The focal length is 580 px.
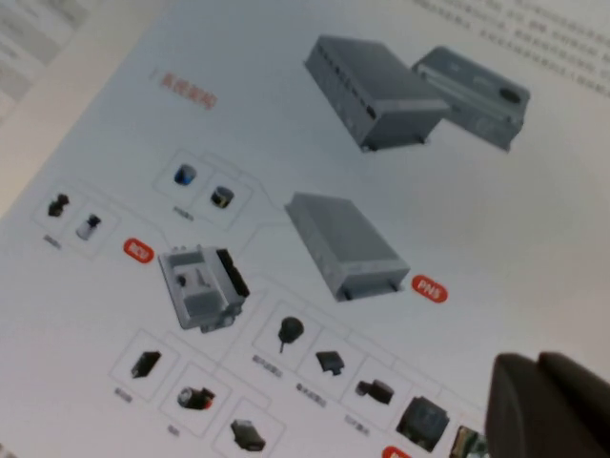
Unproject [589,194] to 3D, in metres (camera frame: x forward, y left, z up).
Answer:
(0.185, -0.091, 0.015)

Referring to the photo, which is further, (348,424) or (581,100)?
(581,100)

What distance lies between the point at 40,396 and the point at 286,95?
128mm

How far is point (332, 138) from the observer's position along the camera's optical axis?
7.86 inches

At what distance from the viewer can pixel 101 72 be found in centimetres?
22.1

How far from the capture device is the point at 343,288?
182mm

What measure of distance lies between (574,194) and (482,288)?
4.3cm

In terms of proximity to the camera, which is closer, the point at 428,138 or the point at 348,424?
the point at 348,424

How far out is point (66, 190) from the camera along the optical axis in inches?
8.04

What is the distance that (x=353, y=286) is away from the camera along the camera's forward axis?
0.183 meters

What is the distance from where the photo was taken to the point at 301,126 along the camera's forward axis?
201 mm

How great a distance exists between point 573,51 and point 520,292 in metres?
0.088

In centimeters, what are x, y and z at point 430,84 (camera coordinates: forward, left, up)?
(20.2, -4.4, 5.5)

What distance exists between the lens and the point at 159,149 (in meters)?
0.204

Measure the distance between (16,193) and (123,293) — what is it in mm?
59

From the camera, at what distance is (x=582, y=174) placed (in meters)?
0.187

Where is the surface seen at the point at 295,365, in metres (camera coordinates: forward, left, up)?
(0.178, 0.002, -0.038)

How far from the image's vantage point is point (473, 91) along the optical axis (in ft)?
0.655

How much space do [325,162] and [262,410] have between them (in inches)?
3.29

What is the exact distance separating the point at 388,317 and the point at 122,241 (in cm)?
9.2

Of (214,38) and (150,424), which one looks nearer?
(150,424)
